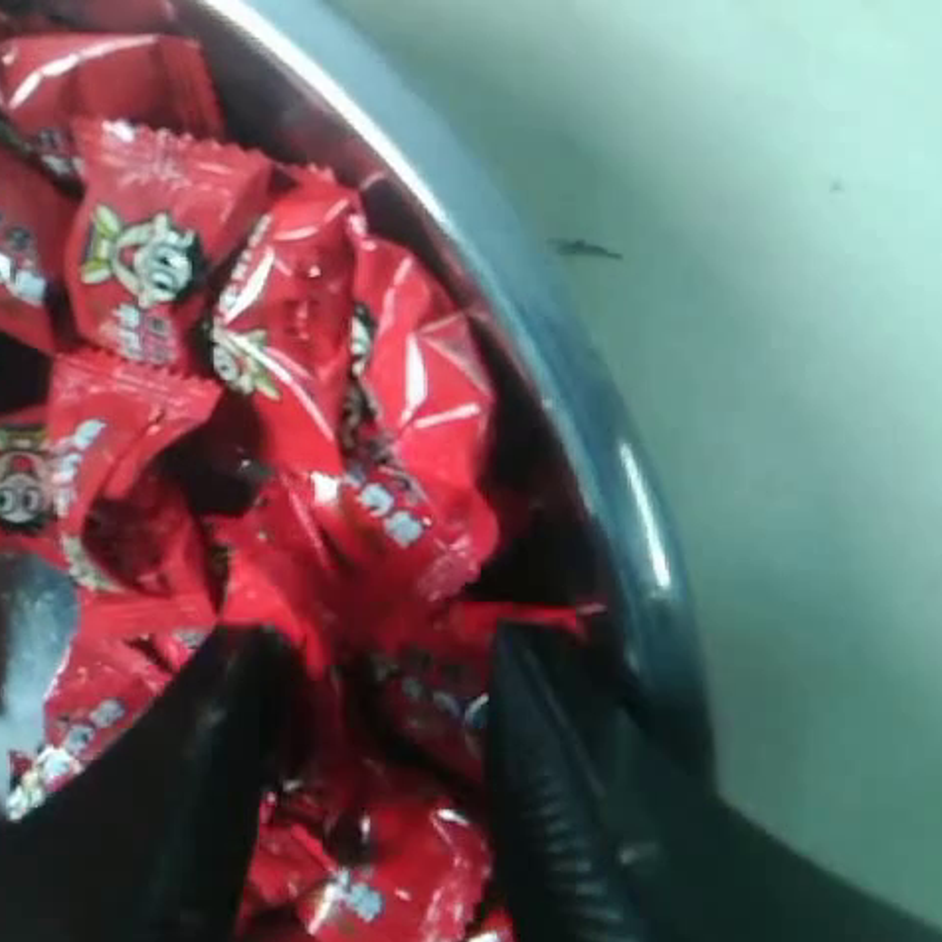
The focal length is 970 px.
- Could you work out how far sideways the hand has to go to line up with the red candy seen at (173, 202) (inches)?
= left: 1.0
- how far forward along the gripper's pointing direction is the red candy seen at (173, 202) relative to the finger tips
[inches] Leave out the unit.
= 1.1
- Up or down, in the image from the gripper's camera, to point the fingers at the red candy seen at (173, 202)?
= up
